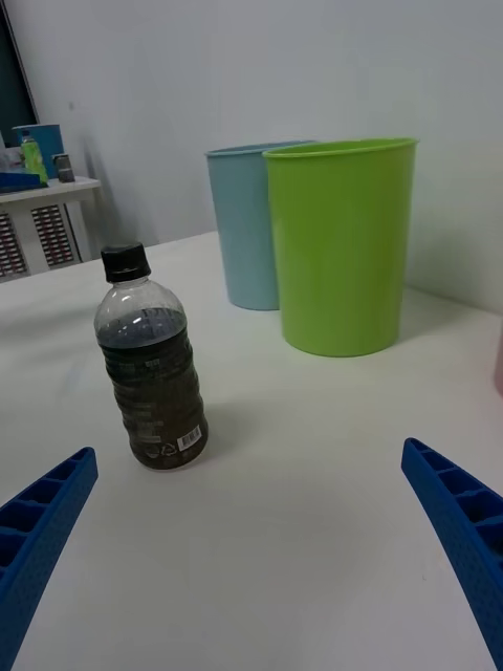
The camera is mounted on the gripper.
Input: Held up at the same distance, which would hide a smaller area of the wall behind it, the black cap at [128, 262] or the bottle at [146, 346]?
Options: the bottle | the black cap
Output: the black cap
Input: Centered and lined up on top of the black cap at [128, 262], would the lime green bin at [340, 232] extend past both ends of it?
Options: yes | no
Output: yes
